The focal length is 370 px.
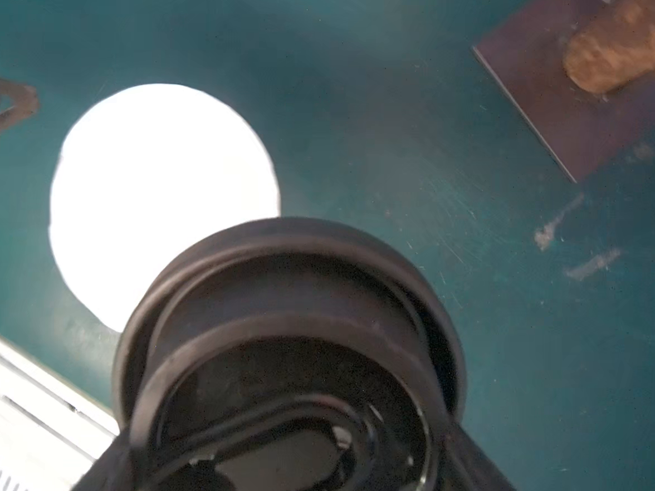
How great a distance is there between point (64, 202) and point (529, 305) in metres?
0.371

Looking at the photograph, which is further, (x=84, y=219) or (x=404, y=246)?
(x=404, y=246)

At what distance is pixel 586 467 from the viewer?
367 mm

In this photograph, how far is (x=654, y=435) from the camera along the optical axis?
0.369m

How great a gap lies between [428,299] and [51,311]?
0.400 metres

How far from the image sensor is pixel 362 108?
0.357 metres

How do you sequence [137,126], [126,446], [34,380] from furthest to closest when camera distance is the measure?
[34,380] > [137,126] > [126,446]

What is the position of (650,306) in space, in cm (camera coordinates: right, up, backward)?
(27.3, -4.8, -36.7)

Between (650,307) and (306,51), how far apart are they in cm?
37.1

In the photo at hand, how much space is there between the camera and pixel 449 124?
360 millimetres

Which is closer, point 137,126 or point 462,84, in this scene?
point 137,126

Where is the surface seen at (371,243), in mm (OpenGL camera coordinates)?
(9, 1, -87)

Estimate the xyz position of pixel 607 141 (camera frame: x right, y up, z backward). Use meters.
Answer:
(0.241, 0.086, -0.364)

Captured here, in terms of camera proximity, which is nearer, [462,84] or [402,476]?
[402,476]

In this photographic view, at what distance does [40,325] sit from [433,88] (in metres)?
0.441

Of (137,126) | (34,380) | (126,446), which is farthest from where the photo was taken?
(34,380)

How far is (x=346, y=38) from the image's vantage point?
357mm

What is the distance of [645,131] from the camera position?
1.199ft

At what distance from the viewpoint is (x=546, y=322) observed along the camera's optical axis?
14.33 inches

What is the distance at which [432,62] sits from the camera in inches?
14.16

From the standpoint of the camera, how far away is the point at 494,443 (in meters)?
0.363

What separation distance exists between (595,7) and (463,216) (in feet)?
0.677

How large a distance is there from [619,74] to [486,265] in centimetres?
17.3
